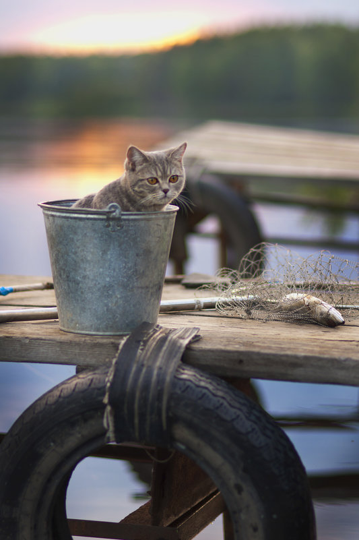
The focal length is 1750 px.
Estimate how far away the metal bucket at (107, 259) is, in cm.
317.3
